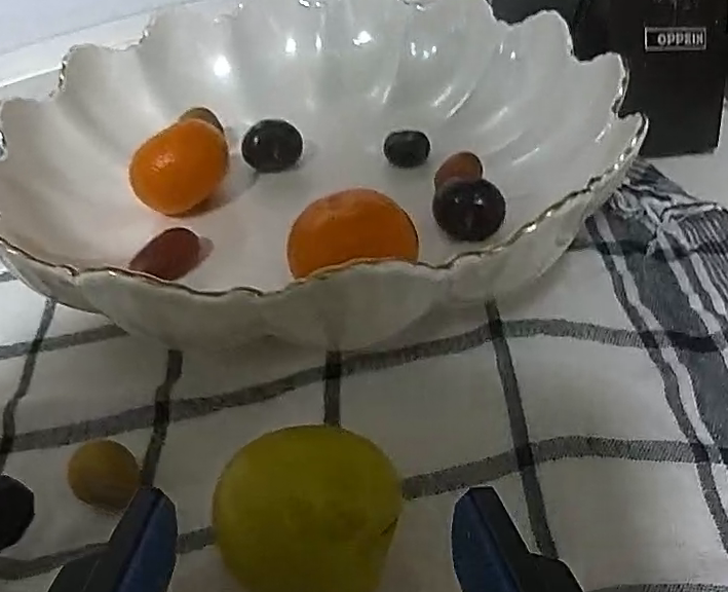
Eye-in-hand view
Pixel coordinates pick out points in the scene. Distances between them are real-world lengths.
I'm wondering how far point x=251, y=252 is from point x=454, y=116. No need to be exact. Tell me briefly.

approx 133mm

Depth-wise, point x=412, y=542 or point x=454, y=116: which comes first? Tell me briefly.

Point x=412, y=542.

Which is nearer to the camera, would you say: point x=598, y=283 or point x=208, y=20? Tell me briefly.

I'd say point x=598, y=283.

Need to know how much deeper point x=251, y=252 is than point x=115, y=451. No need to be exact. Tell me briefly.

Point x=251, y=252 is farther by 85mm.

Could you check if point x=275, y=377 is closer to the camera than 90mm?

No

